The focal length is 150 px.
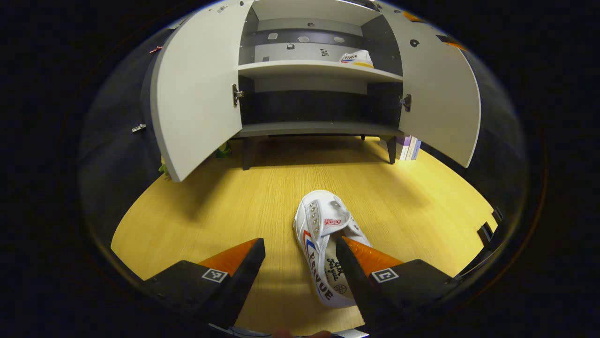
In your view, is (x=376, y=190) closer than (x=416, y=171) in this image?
Yes

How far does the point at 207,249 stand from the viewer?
0.613 feet

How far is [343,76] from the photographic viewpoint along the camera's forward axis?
1.391ft

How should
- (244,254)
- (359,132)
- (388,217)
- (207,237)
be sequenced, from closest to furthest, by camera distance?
(244,254), (207,237), (388,217), (359,132)

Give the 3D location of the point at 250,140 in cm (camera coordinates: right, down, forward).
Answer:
(-13.4, -9.3, 38.5)

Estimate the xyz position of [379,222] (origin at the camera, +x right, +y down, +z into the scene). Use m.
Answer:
(0.151, 0.112, 0.239)

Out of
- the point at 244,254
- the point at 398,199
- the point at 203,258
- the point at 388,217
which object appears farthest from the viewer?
the point at 398,199

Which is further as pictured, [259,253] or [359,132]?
[359,132]

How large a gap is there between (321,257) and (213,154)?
548mm

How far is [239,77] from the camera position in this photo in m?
0.31

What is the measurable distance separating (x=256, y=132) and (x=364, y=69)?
338mm

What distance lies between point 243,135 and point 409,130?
44.3 centimetres

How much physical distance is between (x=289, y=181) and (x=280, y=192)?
0.156 ft

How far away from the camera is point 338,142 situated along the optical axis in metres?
0.60

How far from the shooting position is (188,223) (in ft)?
0.76

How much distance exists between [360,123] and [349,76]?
0.663 ft

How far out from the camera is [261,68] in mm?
281

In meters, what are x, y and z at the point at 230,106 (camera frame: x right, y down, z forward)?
(-0.149, -0.157, 0.272)

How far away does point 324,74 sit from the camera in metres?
0.40

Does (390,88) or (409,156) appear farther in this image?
(409,156)

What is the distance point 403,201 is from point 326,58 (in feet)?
2.13

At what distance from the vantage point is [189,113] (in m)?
0.14

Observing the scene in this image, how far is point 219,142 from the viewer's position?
0.802 ft
